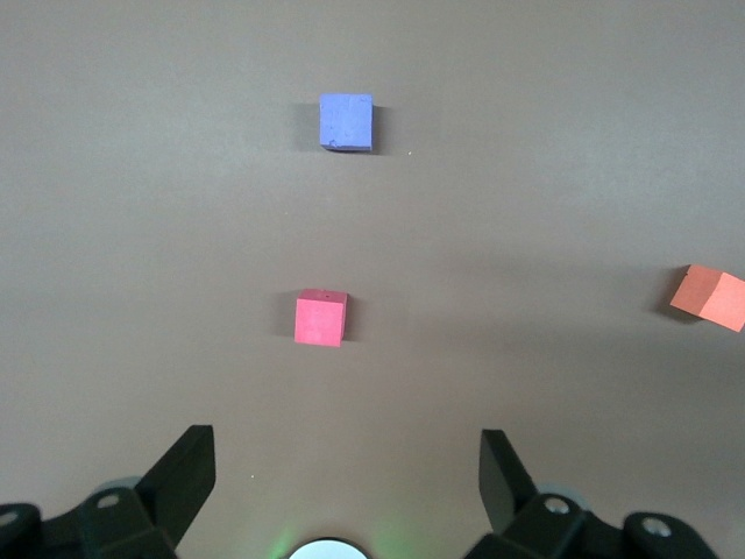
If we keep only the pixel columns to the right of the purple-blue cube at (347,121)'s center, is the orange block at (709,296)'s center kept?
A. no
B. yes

B.

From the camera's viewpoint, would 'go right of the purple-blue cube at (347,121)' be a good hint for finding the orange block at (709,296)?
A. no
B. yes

B.

